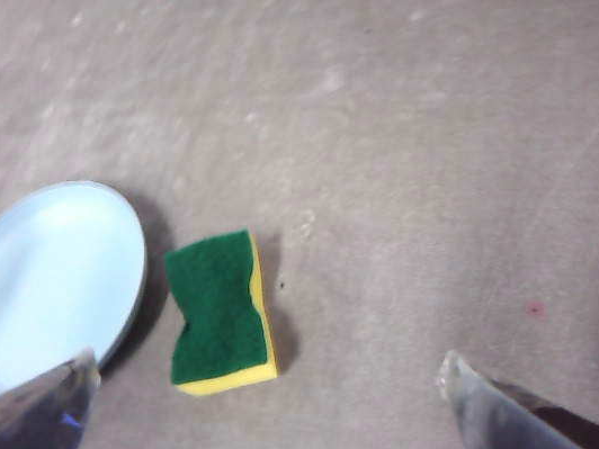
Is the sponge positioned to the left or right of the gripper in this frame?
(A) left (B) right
A
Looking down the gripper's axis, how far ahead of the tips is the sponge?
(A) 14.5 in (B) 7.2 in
B
